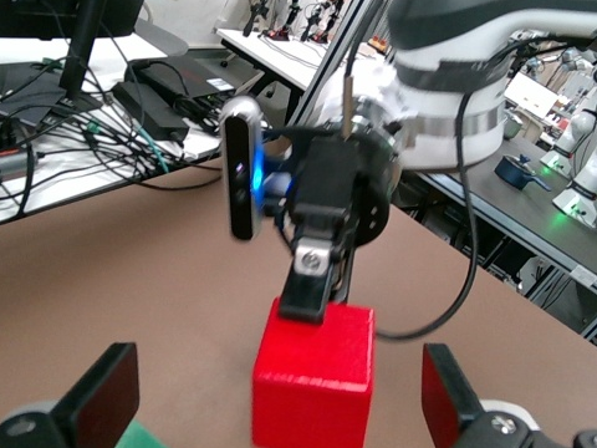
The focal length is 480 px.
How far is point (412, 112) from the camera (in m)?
0.450
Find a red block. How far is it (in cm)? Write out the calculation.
Pixel: (315, 377)
Opposite edges: (251, 372), (374, 386)
Span in the image = √((374 − 251)² + (386 − 372)²) = 124 px
Real span ≈ 7.0 cm
Depth = focal length × real span / span in the image = 480 × 7.0 / 124 = 27.1 cm
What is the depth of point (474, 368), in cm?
86.6
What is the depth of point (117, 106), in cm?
104.2
